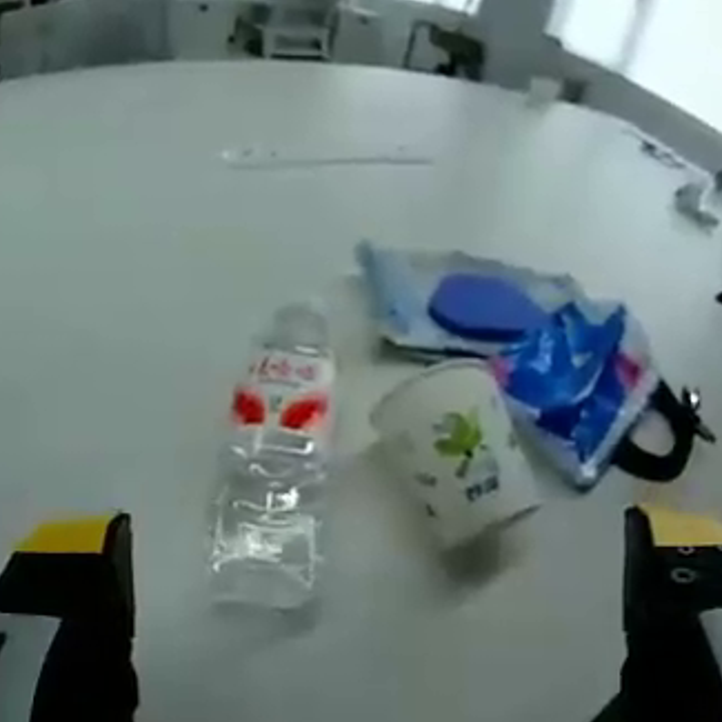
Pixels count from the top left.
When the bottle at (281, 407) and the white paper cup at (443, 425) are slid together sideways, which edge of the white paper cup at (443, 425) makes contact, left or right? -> left
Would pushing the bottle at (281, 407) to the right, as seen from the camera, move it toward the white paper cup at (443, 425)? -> yes
